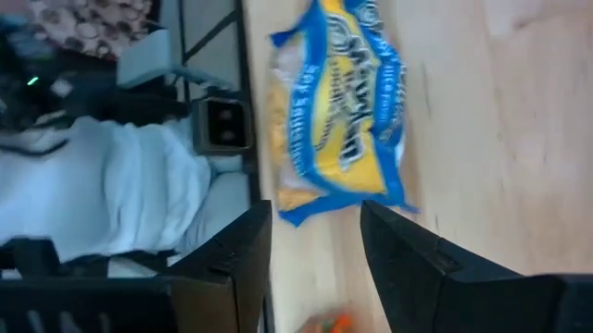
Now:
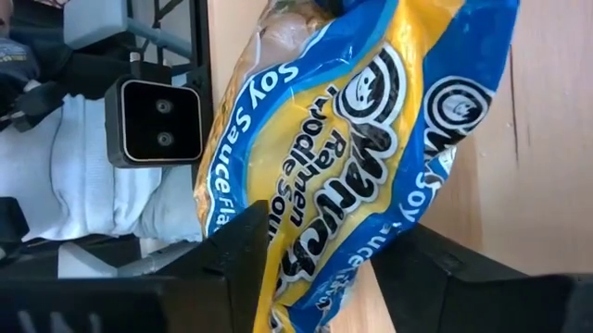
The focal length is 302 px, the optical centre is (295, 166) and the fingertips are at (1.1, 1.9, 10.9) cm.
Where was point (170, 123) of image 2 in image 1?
[230, 125]
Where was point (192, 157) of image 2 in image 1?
[245, 148]
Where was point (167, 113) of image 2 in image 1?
[228, 119]
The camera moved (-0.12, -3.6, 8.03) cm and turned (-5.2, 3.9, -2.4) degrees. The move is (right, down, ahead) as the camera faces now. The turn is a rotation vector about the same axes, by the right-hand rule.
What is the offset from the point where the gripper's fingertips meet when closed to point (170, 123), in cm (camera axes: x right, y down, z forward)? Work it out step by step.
Same point in image 1: (230, 125)
Lens distortion: small
With the camera's turn undone = (230, 125) rotated by (5.2, -3.9, 2.4) degrees = (209, 92)
Shift in x = 209 − 170 = 39 px
Pixels from centre = 209 − 295 = -86 px
Depth = (focal length × move right − pixels from centre × move ahead) / shift = (302 × (-0.12) − (-86) × 8.03) / 39 = (-36.24 − (-690.58)) / 39 = 654.34 / 39 = 16.8 cm
Right of the camera = (x − centre x) × depth / focal length = (170 − 295) × 16.8 / 302 = -7.0 cm
Down from the camera = (y − centre y) × depth / focal length = (123 − 166) × 16.8 / 302 = -2.4 cm
From the fingertips = (right, down, depth) − fingertips = (-7.0, -2.4, 16.8) − (1.1, 1.9, 10.9) = (-8.1, -4.3, 5.9) cm
Would closing now pinch that exact spot? no
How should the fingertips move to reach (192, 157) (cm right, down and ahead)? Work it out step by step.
Same point in image 1: (245, 148)
Lens distortion: small
With the camera's turn undone = (245, 148) rotated by (5.2, -3.9, 2.4) degrees = (224, 117)
Shift in y = 117 − 157 = -40 px
Pixels from centre = 117 − 166 = -49 px
Depth = (focal length × move down − pixels from centre × move ahead) / shift = (302 × (-3.6) − (-49) × 8.03) / (-40) = (-1087.2 − (-393.47)) / (-40) = -693.73 / (-40) = 17.3 cm
Right of the camera = (x − centre x) × depth / focal length = (192 − 295) × 17.3 / 302 = -5.9 cm
Down from the camera = (y − centre y) × depth / focal length = (157 − 166) × 17.3 / 302 = -0.5 cm
From the fingertips = (right, down, depth) − fingertips = (-5.9, -0.5, 17.3) − (1.1, 1.9, 10.9) = (-7.0, -2.4, 6.4) cm
Would closing now pinch that exact spot? no
